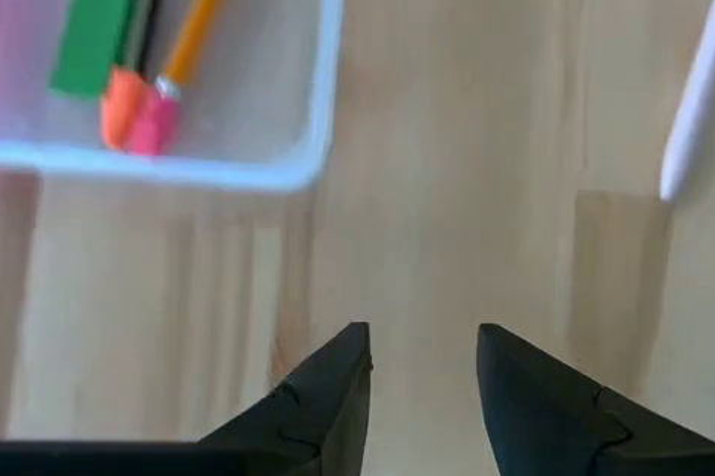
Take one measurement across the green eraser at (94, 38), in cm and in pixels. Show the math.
Physical size ~ 2.0 cm
Edges: (66, 31), (122, 45)
Size in pixels = sqrt((122 - 66)**2 + (45 - 31)**2) = 58 px
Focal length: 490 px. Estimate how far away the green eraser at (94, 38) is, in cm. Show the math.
Distance = focal length * physical size / size in pixels = 490 * 2.0 / 58 = 16.9 cm
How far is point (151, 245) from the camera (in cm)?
16.6
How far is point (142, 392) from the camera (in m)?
0.163
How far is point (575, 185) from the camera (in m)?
0.158
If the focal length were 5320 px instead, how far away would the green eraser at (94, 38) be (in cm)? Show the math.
Distance = focal length * physical size / size in pixels = 5320 * 2.0 / 58 = 183.4 cm
